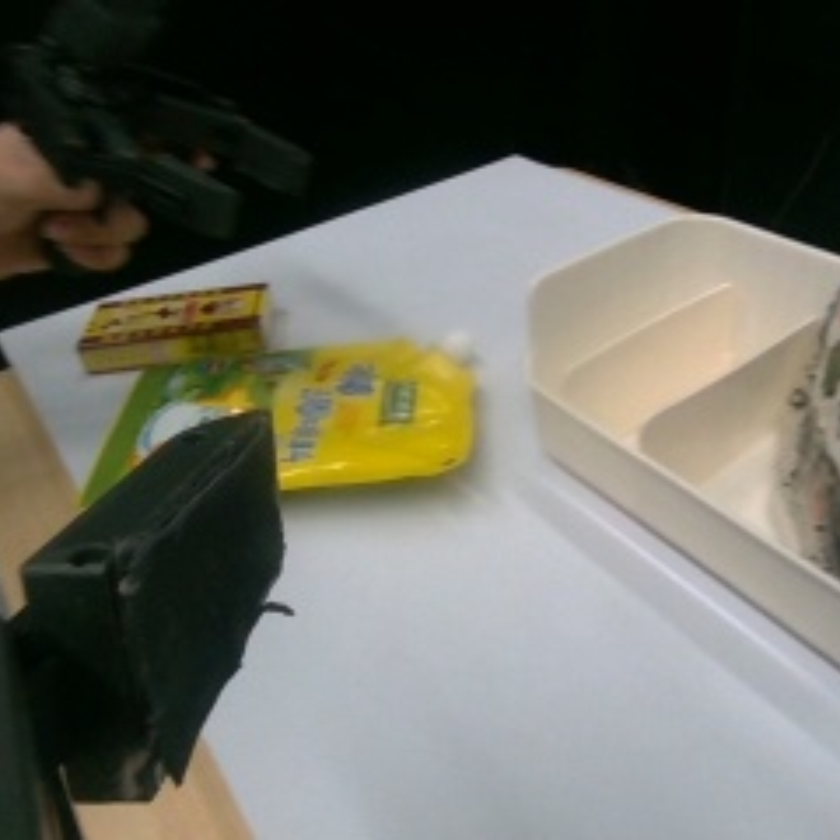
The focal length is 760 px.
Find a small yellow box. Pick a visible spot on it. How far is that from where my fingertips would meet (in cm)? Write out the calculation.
Where the fingertips would meet: pixel (559, 463), depth ≈ 11.2 cm
Small yellow box: pixel (152, 330), depth ≈ 50.4 cm
Ahead = object depth - fingertip depth = 50.4 - 11.2 = 39.2 cm
Right of the fingertips ≈ -23.9 cm
Down from the fingertips ≈ -6.5 cm
Straight-line distance = √(ahead² + right² + down²) = √(39.2² + (-23.9)² + (-6.5)²) = 46.4 cm
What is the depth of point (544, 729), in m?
0.284
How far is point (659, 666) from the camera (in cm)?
30.2
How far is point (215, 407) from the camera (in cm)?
41.9
